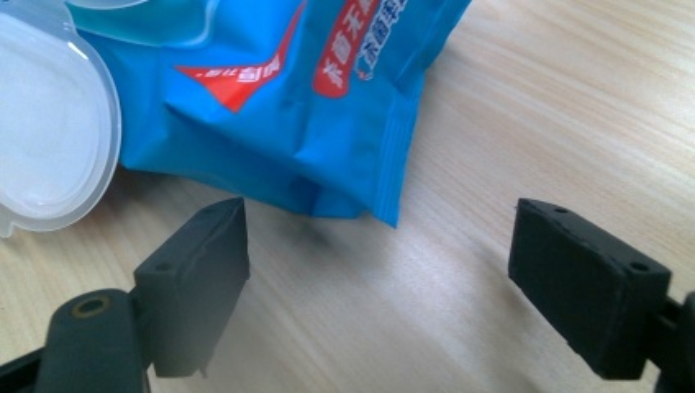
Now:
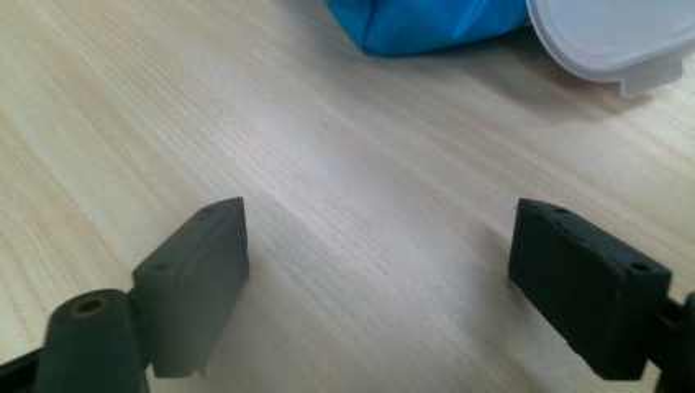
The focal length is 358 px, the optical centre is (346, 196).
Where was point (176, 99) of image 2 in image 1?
hidden
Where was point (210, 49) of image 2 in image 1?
out of view
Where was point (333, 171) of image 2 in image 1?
hidden
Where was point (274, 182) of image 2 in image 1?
hidden
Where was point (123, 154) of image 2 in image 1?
hidden
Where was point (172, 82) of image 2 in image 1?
hidden
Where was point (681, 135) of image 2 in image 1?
[635, 35]
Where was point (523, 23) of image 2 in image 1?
out of view
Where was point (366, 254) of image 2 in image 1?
hidden
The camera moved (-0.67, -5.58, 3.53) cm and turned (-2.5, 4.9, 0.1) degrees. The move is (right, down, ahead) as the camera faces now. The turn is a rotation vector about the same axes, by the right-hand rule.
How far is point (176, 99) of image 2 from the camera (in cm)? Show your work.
Match in image 1: hidden, so can't triangulate
Depth ≈ 13.1 cm
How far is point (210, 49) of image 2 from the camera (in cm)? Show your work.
Match in image 1: out of view, so can't triangulate
Depth ≈ 14.2 cm
